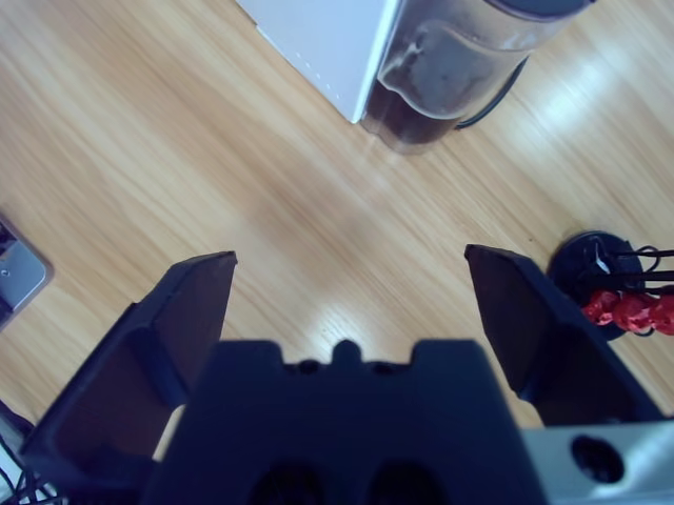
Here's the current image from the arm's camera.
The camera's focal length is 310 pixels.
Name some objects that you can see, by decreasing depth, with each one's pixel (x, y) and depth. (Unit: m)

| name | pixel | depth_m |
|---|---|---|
| black round base | [585, 254] | 0.309 |
| grey metal device | [23, 273] | 0.250 |
| clear plastic container | [442, 58] | 0.174 |
| grey metal device | [630, 463] | 0.043 |

